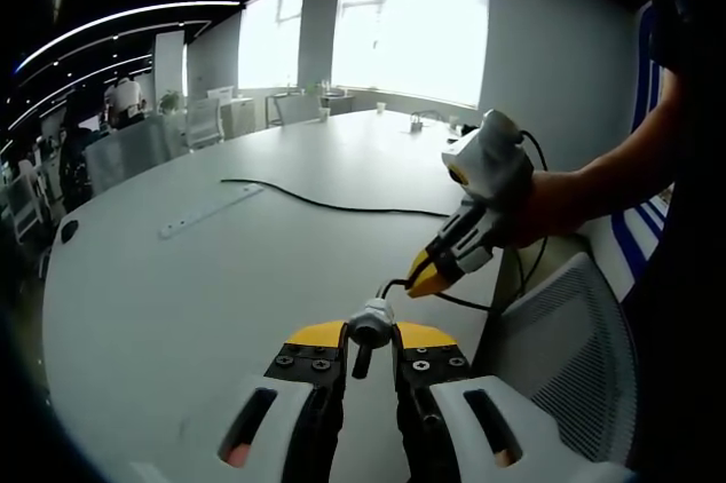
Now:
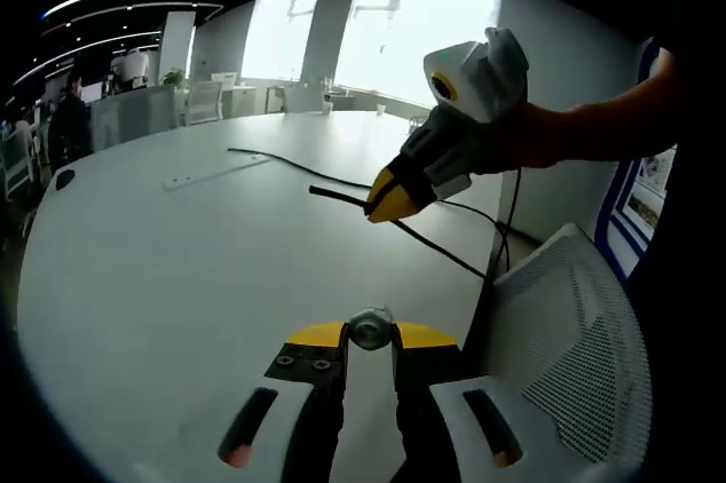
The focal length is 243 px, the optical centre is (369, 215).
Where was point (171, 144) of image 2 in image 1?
[167, 181]
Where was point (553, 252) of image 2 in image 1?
[560, 283]
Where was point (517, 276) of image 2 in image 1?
[522, 308]
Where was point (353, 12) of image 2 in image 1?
[340, 10]
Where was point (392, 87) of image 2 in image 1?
[390, 83]
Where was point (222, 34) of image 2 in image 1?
[214, 49]
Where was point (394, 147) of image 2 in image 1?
[398, 152]
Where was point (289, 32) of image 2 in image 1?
[279, 39]
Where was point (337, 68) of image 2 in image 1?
[332, 68]
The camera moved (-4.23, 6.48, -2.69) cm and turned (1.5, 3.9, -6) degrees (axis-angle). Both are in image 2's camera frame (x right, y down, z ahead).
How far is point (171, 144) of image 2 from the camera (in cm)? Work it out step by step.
Match in image 1: (167, 181)
Lens distortion: too large to triangulate
Depth by eye ≈ 59.4 cm
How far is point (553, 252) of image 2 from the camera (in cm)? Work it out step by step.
Match in image 1: (560, 283)
Lens distortion: too large to triangulate
Depth by eye ≈ 26.1 cm
